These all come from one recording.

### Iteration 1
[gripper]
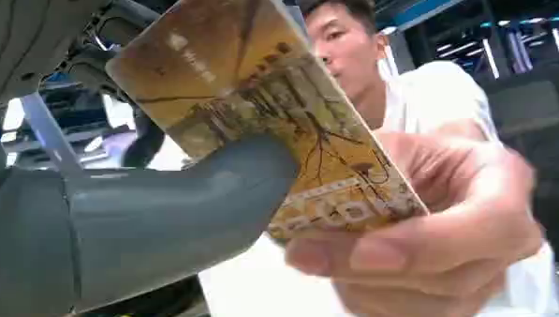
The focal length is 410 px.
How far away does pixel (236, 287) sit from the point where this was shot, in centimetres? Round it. 38cm
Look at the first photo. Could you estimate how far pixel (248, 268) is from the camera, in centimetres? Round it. 39cm

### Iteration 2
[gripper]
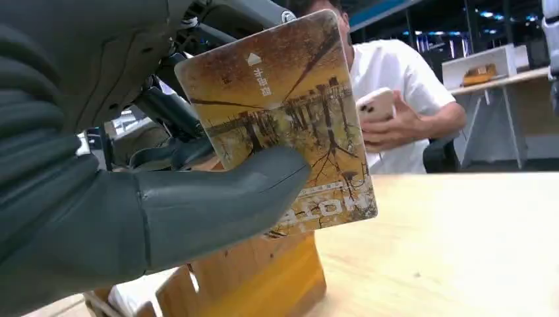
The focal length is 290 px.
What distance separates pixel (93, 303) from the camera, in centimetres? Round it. 21cm
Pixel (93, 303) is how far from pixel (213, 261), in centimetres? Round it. 11cm
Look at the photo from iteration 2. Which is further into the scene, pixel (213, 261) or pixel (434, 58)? pixel (434, 58)

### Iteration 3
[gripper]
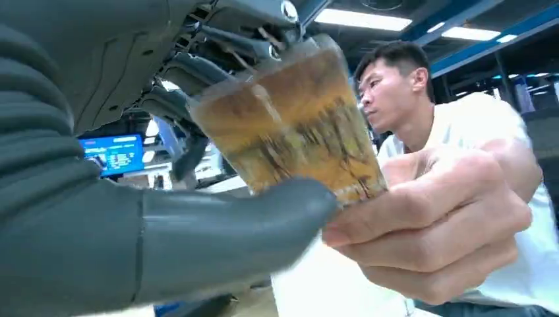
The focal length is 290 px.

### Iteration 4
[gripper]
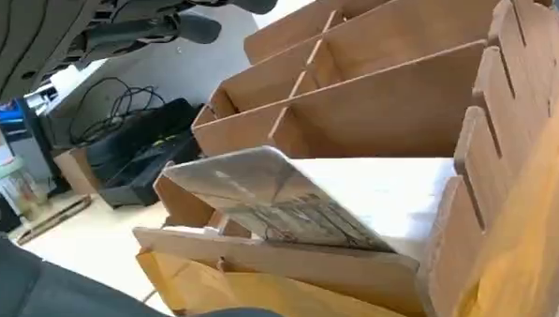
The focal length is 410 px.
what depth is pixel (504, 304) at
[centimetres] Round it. 13cm

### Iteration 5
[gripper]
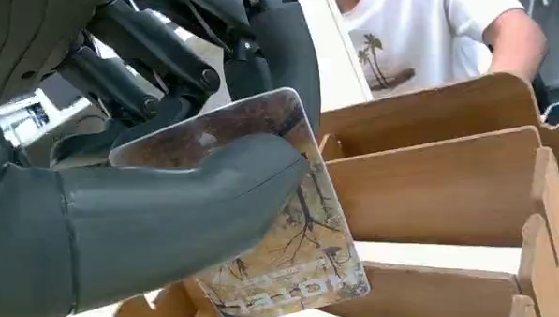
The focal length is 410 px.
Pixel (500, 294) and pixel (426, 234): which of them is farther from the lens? pixel (426, 234)
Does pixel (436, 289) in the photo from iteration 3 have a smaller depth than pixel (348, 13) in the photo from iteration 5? yes
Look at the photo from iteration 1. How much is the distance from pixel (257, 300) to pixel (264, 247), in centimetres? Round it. 5cm
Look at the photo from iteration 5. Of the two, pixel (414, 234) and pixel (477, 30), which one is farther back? pixel (477, 30)
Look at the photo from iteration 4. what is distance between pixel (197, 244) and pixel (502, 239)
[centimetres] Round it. 12cm
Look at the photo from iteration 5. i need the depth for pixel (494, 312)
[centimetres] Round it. 12cm
